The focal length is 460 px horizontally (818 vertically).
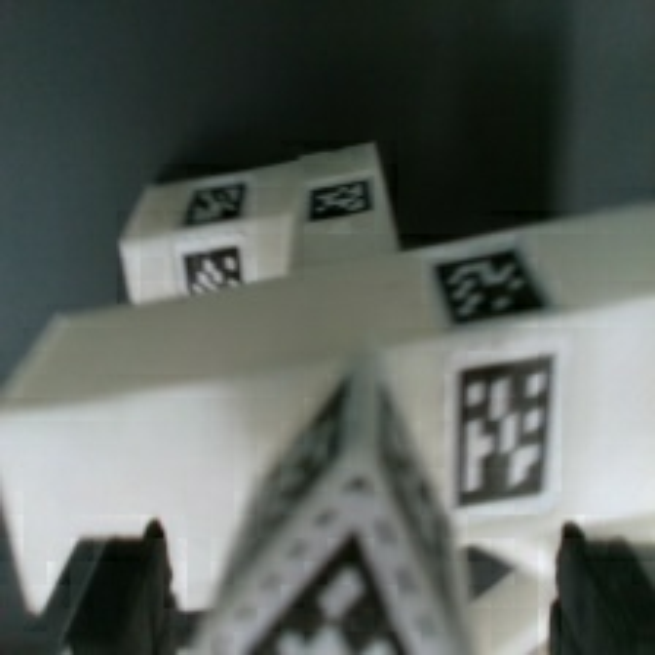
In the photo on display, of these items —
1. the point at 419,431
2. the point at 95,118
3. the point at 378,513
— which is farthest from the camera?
the point at 95,118

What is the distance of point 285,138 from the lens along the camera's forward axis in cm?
18.0

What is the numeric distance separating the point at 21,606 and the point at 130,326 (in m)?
0.17

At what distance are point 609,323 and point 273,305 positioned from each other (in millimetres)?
71

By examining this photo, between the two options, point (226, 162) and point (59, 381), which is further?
point (226, 162)

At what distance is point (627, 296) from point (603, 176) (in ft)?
0.36

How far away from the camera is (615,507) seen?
10.3 centimetres

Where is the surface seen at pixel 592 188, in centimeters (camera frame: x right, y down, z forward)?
(10.5, -3.0, 18.8)

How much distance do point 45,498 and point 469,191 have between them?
6.10 inches

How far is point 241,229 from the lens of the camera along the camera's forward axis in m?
0.16

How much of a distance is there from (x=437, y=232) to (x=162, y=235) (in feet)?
0.35

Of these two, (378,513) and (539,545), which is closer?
(378,513)

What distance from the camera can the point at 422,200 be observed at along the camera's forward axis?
187mm

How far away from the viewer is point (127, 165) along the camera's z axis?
0.595 ft

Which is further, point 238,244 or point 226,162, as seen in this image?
point 226,162

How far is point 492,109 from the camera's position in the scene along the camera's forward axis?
180mm

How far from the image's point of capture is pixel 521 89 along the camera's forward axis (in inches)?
7.02

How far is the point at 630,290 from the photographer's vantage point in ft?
0.31

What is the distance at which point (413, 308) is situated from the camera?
3.99 inches

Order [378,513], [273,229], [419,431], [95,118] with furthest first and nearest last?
1. [95,118]
2. [273,229]
3. [419,431]
4. [378,513]

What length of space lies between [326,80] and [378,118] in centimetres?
2.2

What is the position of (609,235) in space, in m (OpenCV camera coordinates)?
(0.065, -0.012, 0.109)

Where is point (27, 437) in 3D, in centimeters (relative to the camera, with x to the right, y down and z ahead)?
(-6.2, 1.3, 9.4)
